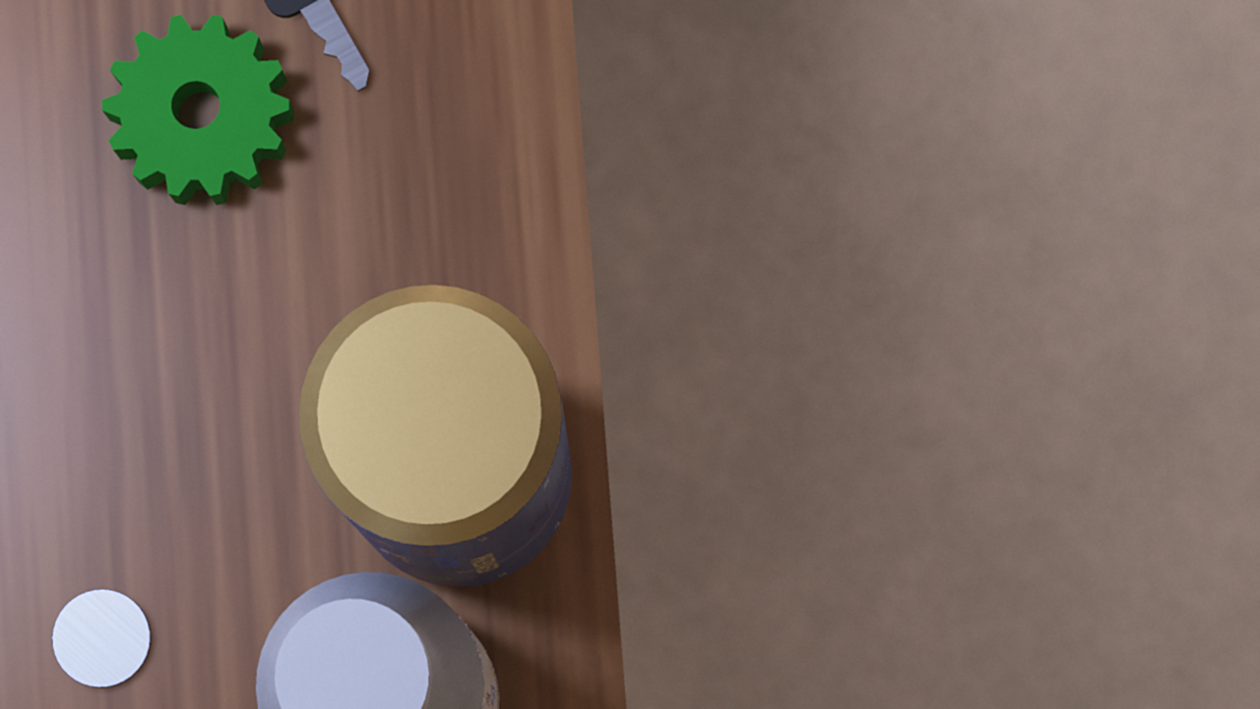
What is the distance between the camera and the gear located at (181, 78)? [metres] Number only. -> 0.843
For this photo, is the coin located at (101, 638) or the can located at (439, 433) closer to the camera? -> can
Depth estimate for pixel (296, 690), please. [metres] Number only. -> 0.689
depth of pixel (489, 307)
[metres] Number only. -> 0.716
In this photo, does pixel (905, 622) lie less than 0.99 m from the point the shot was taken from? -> no
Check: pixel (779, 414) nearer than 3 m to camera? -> yes
